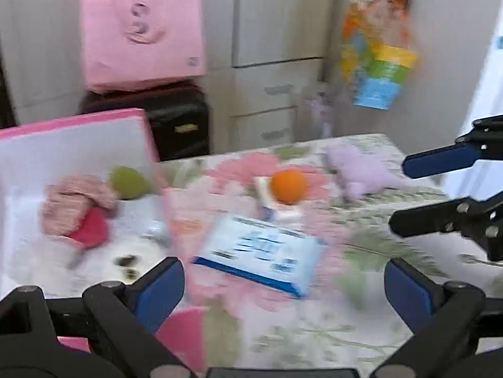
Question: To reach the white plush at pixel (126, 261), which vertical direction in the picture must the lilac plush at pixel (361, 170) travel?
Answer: Down.

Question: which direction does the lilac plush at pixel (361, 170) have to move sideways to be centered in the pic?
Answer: Left.

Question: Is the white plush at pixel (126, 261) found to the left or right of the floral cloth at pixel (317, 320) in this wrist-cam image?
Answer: Left.

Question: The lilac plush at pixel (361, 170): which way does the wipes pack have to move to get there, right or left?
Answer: Right.

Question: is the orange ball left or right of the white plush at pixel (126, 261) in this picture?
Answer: Right.

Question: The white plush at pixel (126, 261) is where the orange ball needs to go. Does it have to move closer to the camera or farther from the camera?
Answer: Closer.

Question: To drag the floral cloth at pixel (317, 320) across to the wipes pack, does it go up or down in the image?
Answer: Up.

